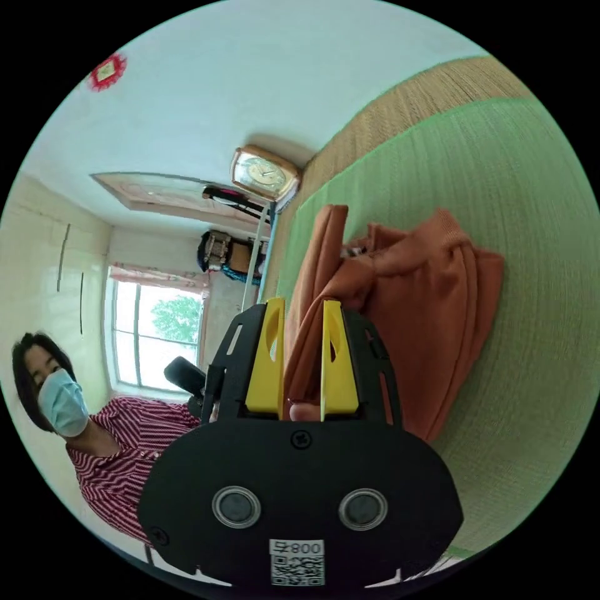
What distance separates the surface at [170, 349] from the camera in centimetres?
318 centimetres.
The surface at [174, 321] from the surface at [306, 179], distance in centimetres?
374 centimetres.
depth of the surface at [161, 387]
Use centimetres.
308 centimetres.
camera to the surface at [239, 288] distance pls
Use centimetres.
331 centimetres.
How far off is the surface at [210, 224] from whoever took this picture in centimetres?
203 centimetres.
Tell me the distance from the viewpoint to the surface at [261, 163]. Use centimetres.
74 centimetres.
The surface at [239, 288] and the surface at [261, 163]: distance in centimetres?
280 centimetres.
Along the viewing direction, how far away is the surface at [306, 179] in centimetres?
74 centimetres.
